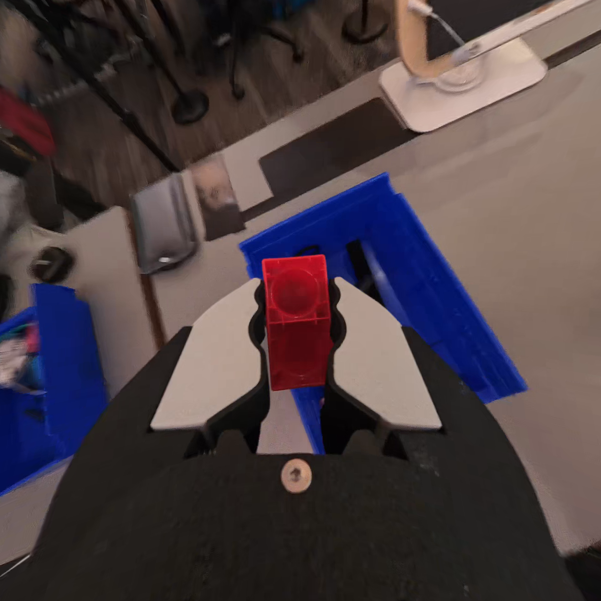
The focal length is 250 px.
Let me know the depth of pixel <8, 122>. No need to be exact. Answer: 1.48 m
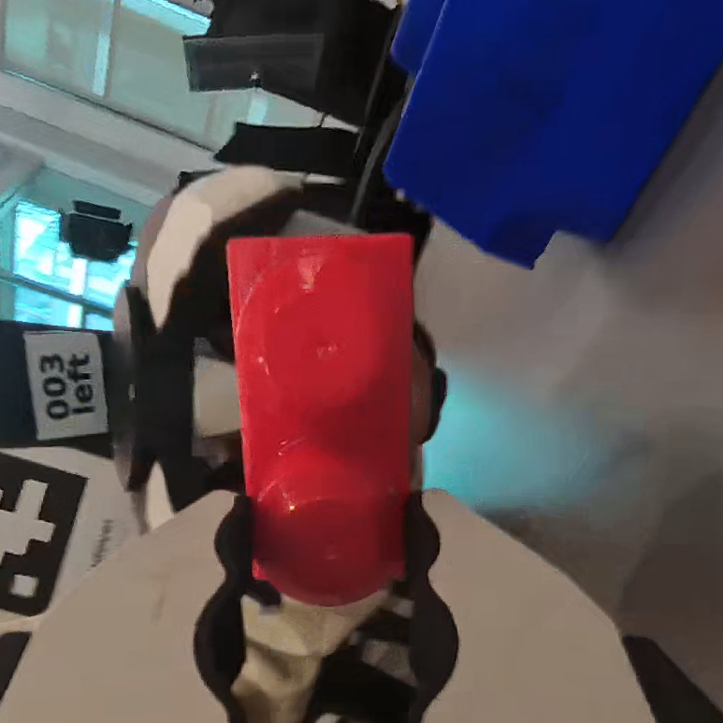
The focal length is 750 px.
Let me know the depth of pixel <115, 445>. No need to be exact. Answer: 0.29 m
